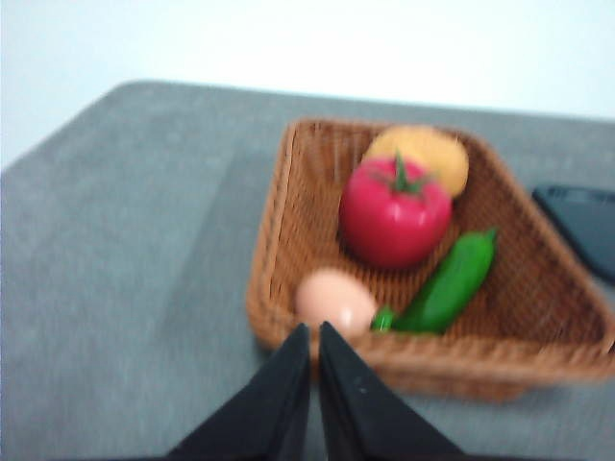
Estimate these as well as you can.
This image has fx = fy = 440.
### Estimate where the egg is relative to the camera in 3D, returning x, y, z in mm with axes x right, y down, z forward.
(10, 38, 248)

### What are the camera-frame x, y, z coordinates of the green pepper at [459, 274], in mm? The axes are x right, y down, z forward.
(95, 28, 288)

